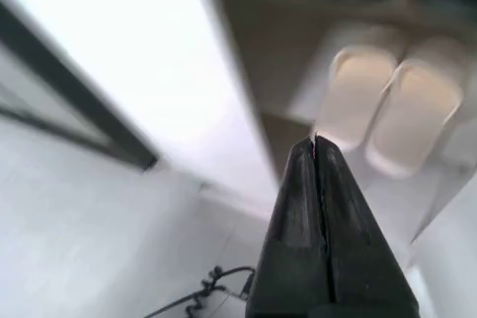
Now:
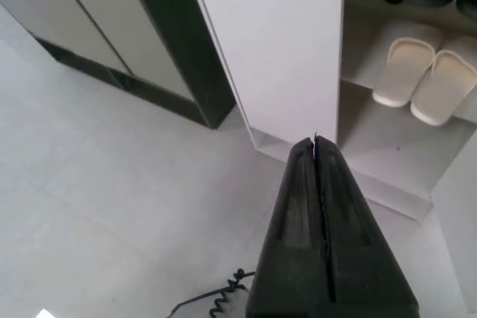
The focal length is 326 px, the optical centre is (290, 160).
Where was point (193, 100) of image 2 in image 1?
[106, 141]
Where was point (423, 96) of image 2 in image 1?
[384, 130]
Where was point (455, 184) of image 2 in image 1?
[442, 248]
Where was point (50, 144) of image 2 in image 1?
out of view
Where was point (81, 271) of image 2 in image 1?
out of view
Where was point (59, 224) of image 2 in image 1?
out of view
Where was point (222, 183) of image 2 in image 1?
[158, 239]
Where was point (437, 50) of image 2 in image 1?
[398, 62]
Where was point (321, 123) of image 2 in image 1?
[255, 171]
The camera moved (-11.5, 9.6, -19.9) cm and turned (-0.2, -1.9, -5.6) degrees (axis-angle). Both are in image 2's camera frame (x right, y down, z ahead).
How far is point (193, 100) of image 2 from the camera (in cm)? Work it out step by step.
Match in image 1: (106, 141)
Lens distortion: small
Corrected for the turn = (106, 141) rotated by (0.2, 1.9, 5.6) degrees = (123, 123)
Shift in x = 123 − 193 = -70 px
Pixels from centre = 123 − 290 = -167 px
Depth = (focal length × move right − pixels from centre × move ahead) ÷ shift = (326 × (-11.5) − (-167) × (-19.9)) ÷ (-70) = (-3749 − 3323.3) ÷ (-70) = -7072.3 ÷ (-70) = 101.0 cm
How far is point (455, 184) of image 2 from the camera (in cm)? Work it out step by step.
Match in image 1: (442, 248)
Lens distortion: small
Corrected for the turn = (442, 248) rotated by (0.2, 1.9, 5.6) degrees = (446, 263)
Shift in y = 263 − 184 = 79 px
Pixels from centre = 263 − 160 = 103 px
Depth = (focal length × move down − pixels from centre × move ahead) ÷ shift = (326 × 9.6 − 103 × (-19.9)) ÷ 79 = (3129.6 − (-2049.7)) ÷ 79 = 5179.3 ÷ 79 = 65.6 cm
